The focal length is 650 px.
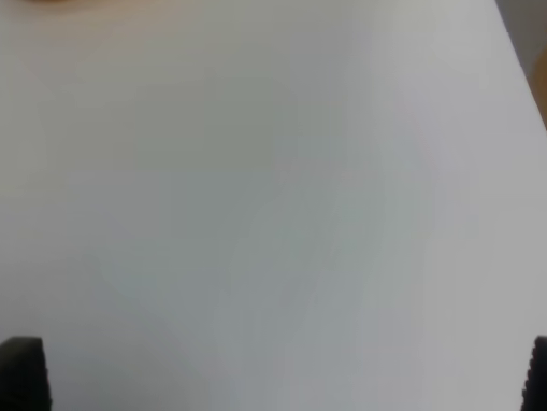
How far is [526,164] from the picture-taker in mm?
434

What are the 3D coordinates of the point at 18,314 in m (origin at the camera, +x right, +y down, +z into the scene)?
(-0.152, 0.065, 0.386)

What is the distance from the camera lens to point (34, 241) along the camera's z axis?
1.332 feet

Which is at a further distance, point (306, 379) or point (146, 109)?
point (146, 109)

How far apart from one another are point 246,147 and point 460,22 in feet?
0.62

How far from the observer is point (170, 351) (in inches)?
14.85

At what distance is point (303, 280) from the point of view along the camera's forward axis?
1.303 feet

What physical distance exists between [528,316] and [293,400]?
0.15 metres

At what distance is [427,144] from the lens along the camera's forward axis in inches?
17.31

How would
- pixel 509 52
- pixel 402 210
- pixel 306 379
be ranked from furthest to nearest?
pixel 509 52, pixel 402 210, pixel 306 379

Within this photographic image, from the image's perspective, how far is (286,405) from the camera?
365 millimetres

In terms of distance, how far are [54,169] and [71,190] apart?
0.02 meters

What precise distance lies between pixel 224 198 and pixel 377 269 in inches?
4.26

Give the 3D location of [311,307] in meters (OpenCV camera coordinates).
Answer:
(0.023, 0.062, 0.390)

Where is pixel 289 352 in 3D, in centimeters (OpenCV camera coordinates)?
(0.9, 8.6, 37.8)

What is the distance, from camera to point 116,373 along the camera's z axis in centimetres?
37.1

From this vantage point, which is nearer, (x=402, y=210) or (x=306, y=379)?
(x=306, y=379)

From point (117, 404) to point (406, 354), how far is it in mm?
169

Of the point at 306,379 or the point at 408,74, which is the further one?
the point at 408,74

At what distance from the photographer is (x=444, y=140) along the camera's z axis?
441mm

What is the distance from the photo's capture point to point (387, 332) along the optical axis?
1.260 ft

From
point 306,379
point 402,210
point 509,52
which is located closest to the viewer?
point 306,379

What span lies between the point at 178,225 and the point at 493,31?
0.27 meters
